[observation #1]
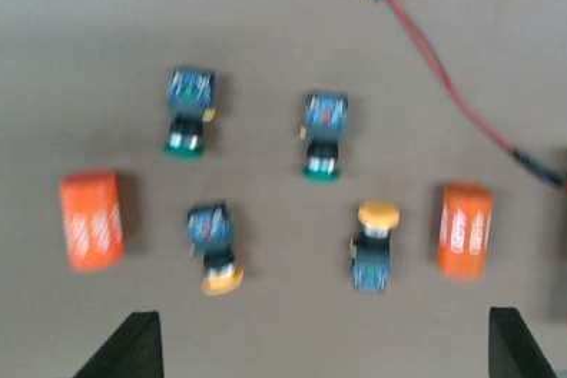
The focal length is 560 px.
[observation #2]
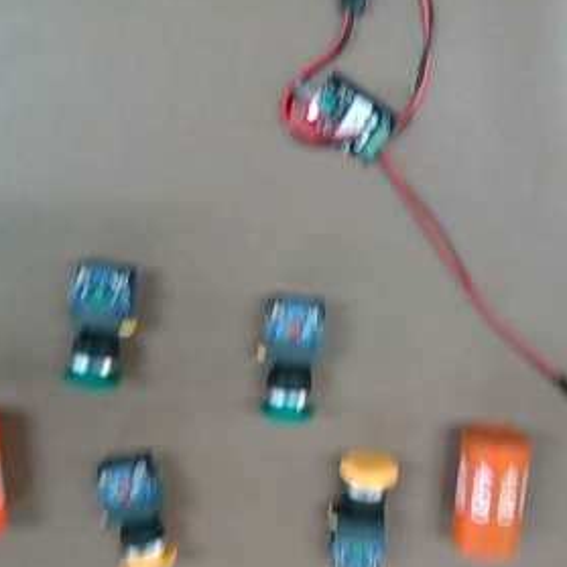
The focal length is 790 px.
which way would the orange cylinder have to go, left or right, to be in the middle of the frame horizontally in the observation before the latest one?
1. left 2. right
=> 1
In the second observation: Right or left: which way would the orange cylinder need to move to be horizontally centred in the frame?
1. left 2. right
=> 1
